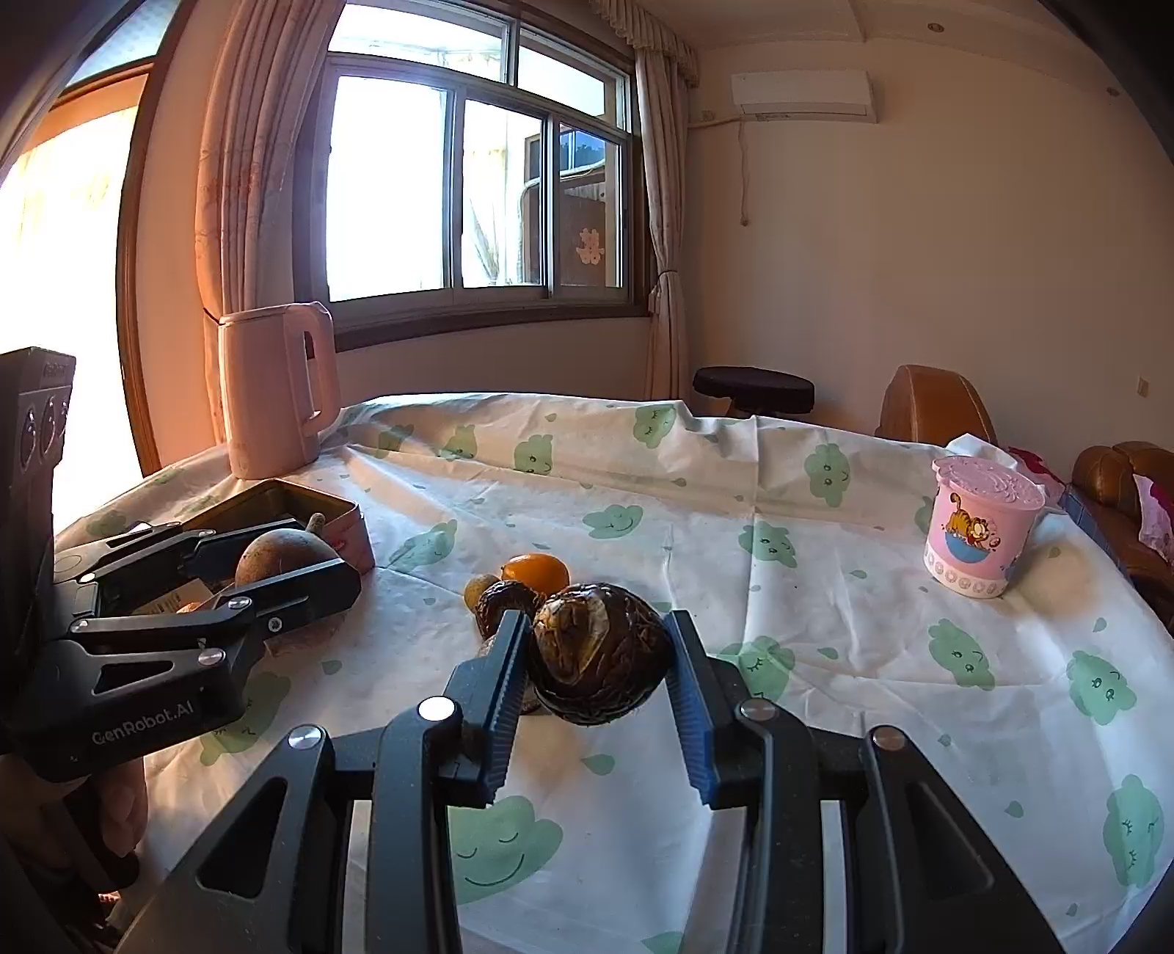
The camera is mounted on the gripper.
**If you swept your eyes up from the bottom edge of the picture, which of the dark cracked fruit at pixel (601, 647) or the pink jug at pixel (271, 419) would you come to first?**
the dark cracked fruit

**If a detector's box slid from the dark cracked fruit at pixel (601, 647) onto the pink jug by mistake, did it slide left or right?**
left

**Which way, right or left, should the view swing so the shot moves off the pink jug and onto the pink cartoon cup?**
right

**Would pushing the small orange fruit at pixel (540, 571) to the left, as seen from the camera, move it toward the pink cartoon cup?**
no

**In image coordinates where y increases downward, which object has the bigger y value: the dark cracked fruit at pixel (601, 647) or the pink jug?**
the dark cracked fruit

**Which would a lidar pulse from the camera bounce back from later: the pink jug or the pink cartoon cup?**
the pink jug

